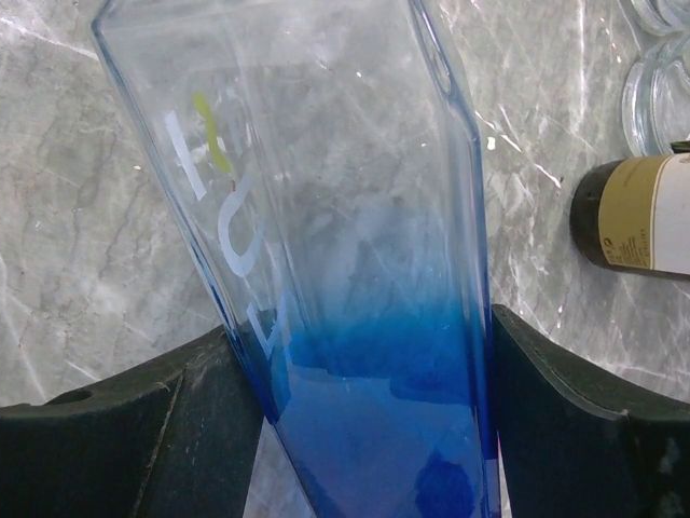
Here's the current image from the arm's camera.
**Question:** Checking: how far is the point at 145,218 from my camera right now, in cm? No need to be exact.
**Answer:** The depth is 19 cm.

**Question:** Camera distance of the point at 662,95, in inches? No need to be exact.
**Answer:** Approximately 12 in.

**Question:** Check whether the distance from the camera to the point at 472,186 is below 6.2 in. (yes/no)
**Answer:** No

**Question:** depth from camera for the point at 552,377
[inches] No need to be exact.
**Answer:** It's roughly 3 in from the lens.

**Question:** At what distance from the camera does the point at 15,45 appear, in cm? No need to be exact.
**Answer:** Roughly 17 cm.

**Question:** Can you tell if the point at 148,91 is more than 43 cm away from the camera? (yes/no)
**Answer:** No

